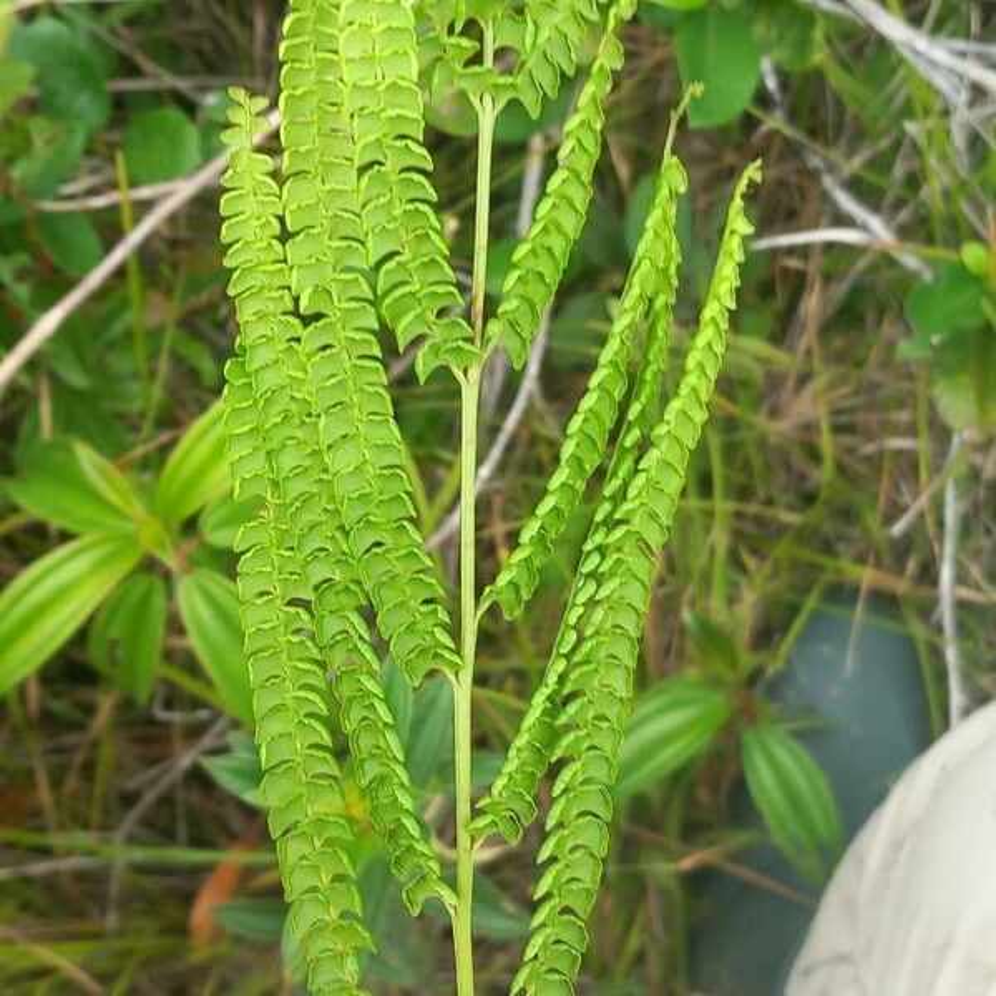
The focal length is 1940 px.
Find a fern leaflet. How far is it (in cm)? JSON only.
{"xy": [276, 593], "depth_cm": 39.4}
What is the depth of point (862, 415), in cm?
71.5
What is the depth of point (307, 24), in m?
0.37
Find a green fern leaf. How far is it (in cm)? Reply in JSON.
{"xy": [283, 578], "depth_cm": 39.4}
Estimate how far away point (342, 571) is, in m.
0.39
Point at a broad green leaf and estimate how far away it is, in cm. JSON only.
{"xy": [216, 636], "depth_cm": 59.5}
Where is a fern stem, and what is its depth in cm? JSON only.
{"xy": [467, 528], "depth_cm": 39.6}
